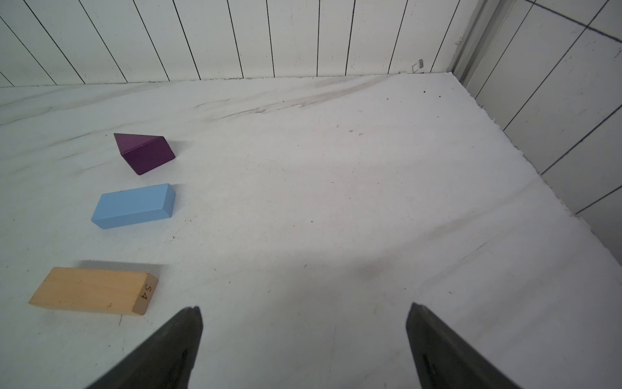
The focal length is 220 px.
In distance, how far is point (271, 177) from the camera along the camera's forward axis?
0.758 feet

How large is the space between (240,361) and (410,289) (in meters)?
0.128

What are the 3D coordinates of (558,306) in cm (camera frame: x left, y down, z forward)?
(-18.4, 7.5, 15.7)

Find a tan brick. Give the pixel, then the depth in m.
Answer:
[93,290], 0.154 m

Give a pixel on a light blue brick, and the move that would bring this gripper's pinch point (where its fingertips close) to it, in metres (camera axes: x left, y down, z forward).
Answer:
(133, 205), offset (0.154, -0.042, 0.100)

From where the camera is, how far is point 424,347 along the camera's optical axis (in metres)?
0.085

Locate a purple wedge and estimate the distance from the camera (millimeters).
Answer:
[144,153], 227 millimeters

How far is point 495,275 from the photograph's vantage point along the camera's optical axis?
17.0 centimetres

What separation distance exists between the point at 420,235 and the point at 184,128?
0.296m

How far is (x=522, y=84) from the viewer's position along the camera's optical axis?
11.46 inches

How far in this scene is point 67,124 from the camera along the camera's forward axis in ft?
0.971

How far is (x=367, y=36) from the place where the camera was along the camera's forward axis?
346 millimetres

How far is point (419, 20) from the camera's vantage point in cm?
33.5

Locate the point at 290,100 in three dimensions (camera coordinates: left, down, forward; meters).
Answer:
(0.022, -0.128, 0.320)

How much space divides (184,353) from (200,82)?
1.248 feet

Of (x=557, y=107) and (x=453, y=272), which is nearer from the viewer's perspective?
(x=453, y=272)

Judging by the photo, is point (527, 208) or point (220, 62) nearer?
point (527, 208)

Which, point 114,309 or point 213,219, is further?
point 213,219

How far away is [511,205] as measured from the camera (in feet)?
0.683

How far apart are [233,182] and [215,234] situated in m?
0.057
